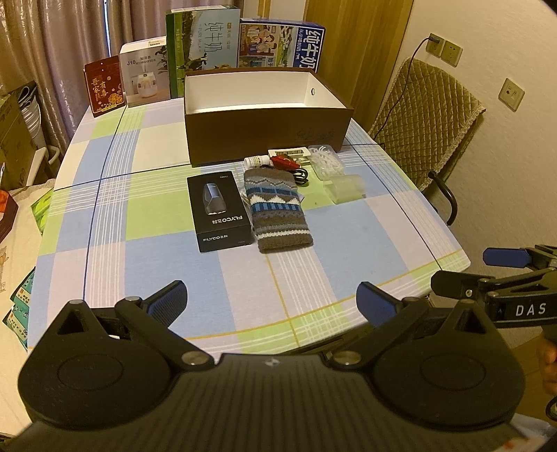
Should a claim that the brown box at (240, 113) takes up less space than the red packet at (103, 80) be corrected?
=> Yes
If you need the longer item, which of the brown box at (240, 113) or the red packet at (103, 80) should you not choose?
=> The red packet
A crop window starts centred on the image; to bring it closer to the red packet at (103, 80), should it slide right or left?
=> Left
